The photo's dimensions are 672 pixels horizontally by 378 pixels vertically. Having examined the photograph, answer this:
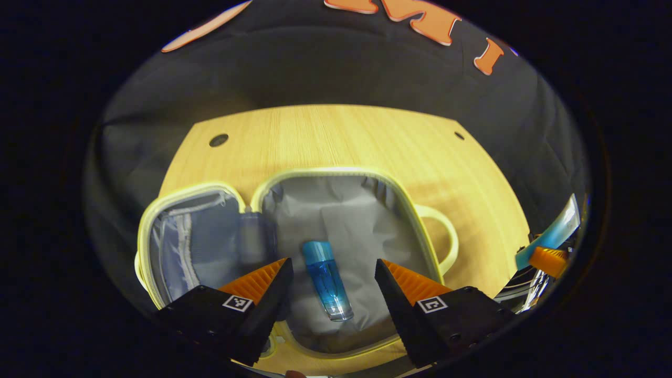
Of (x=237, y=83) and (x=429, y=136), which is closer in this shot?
(x=237, y=83)

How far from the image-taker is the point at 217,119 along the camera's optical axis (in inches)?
15.61

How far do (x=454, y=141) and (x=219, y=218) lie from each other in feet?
2.495

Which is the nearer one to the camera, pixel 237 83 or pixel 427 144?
pixel 237 83

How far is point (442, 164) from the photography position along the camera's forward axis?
1.317 ft

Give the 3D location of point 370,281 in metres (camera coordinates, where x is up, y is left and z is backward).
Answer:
(-0.141, -0.051, -0.205)

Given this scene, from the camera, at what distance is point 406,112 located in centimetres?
52.5

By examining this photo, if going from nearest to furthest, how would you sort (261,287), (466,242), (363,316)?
(261,287), (363,316), (466,242)

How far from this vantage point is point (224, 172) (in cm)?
31.6

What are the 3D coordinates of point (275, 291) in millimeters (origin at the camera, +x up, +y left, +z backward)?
(-81, 44, -98)

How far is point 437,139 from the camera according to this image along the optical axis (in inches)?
18.82

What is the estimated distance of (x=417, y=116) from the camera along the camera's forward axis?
525mm

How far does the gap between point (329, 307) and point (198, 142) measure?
55.7cm

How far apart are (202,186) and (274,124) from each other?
0.292 meters

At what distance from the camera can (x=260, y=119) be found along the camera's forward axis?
0.422m

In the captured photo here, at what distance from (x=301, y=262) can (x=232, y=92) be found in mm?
477

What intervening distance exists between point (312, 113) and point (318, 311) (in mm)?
540

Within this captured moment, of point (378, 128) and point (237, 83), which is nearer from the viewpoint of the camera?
point (237, 83)

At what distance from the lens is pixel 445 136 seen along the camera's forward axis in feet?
1.651

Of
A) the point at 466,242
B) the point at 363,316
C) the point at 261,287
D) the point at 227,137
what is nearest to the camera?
the point at 261,287

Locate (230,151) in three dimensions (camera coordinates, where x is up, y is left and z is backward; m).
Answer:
(0.120, 0.264, -0.351)

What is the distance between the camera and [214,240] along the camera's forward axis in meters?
0.207

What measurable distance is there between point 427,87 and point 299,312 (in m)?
0.690
